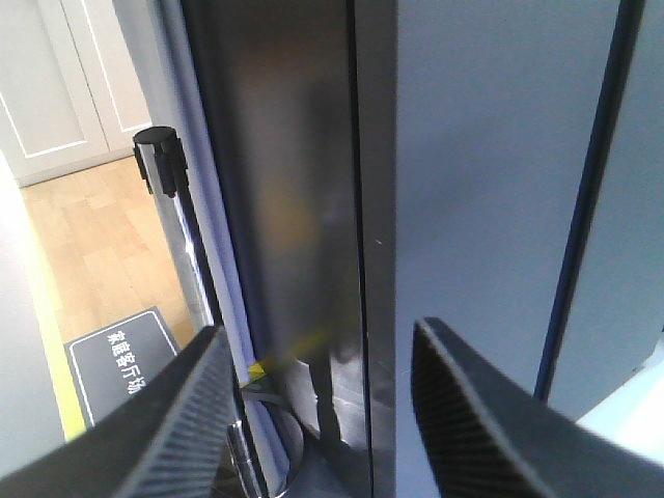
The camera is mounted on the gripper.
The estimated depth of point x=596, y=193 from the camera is 851 millimetres.
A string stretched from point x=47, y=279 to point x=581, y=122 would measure 1994 millimetres.
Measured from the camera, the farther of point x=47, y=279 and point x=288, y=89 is point x=47, y=279.
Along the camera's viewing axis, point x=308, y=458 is 1299 millimetres out.
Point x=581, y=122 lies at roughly 734 millimetres from the camera.
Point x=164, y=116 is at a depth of 1042 millimetres.
